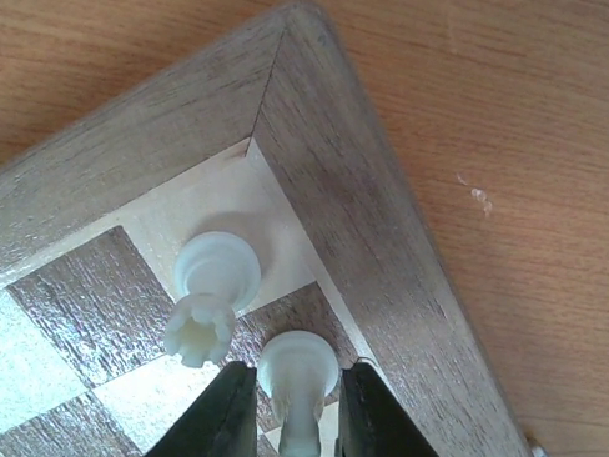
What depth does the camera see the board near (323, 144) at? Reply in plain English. The depth of the board near (323, 144) is 9.6 cm.
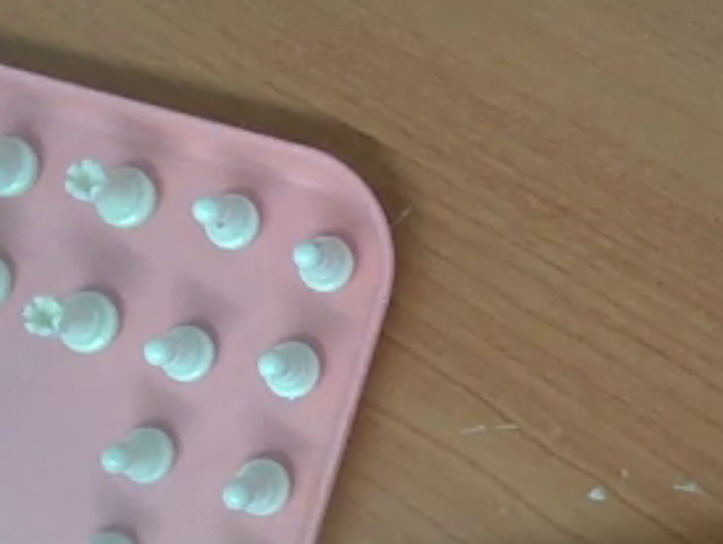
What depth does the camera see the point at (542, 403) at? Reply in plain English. The depth of the point at (542, 403) is 28.1 cm.
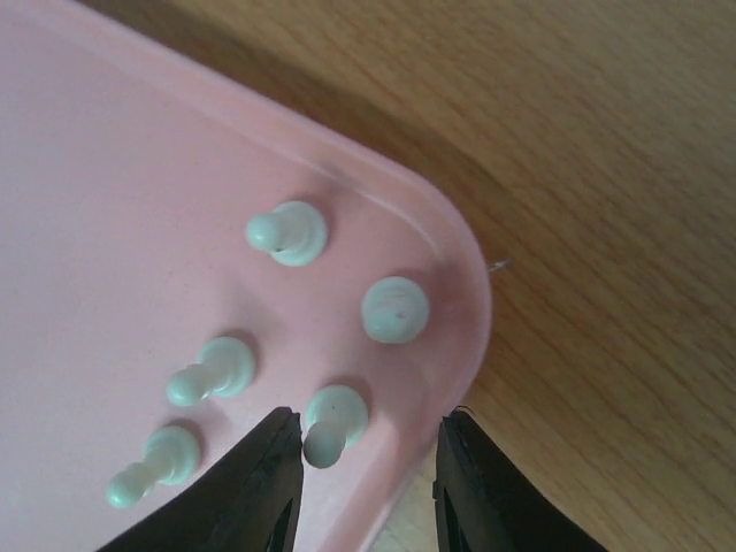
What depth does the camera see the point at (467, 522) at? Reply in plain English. The depth of the point at (467, 522) is 7.0 cm.
